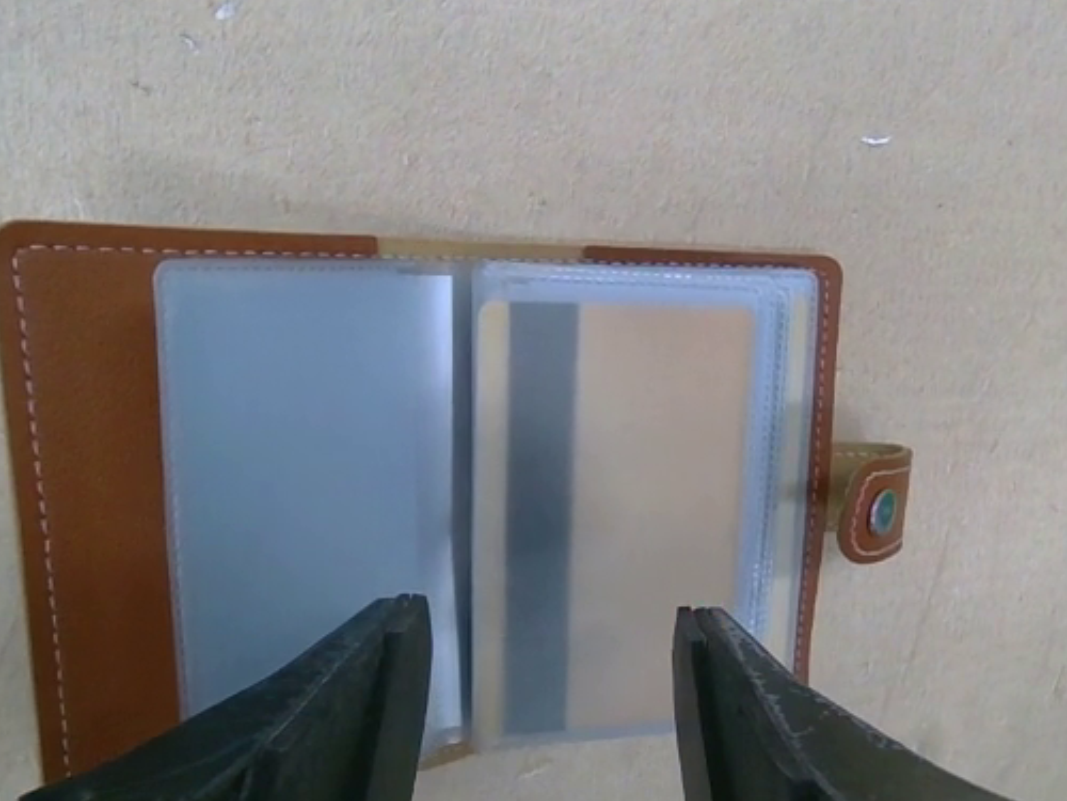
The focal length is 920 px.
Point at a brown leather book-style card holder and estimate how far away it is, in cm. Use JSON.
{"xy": [336, 421], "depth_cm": 16.7}
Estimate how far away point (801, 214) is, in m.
0.199
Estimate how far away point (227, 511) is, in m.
0.166
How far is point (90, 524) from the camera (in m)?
0.164
